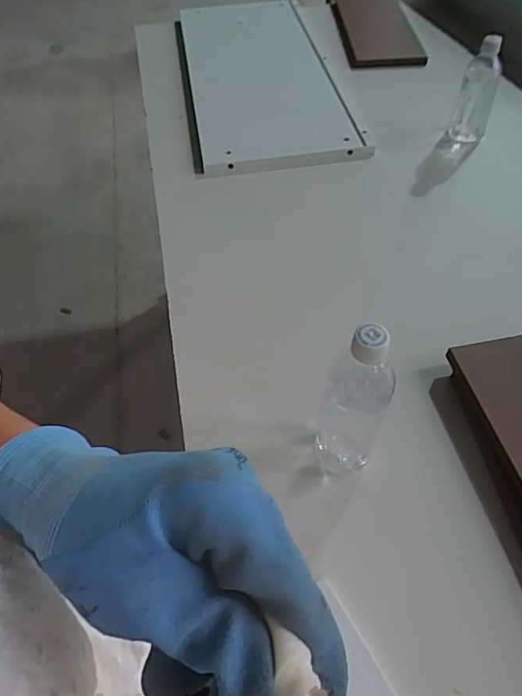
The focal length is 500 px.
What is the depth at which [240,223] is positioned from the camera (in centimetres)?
101.0

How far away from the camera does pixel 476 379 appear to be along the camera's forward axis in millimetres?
618

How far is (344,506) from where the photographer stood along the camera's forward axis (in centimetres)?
55.9

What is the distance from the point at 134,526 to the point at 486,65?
1049mm

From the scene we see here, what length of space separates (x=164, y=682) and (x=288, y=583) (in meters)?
0.071

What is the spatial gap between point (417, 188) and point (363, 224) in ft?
0.376

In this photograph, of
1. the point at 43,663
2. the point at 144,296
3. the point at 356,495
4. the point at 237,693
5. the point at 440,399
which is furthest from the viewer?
the point at 144,296

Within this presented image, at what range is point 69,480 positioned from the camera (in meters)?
0.199

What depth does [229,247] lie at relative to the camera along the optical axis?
1.039 metres

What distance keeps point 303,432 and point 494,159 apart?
74.9 cm

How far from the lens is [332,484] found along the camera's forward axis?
0.566 metres

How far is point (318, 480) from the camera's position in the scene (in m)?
0.567

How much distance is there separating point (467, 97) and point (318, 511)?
862 millimetres

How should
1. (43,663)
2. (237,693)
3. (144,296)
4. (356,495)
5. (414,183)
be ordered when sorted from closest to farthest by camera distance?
1. (237,693)
2. (43,663)
3. (356,495)
4. (414,183)
5. (144,296)

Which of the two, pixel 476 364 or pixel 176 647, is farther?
pixel 476 364

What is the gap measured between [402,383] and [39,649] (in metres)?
0.516

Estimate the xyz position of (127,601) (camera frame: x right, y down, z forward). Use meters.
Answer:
(-0.045, 0.086, 0.169)

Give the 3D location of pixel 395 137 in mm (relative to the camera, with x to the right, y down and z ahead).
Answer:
(287, -451, 1064)

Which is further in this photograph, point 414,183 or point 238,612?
point 414,183

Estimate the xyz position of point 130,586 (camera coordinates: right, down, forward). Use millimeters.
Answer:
(-45, 82, 171)

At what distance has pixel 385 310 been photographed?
1.038 m

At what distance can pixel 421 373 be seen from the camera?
25.87 inches
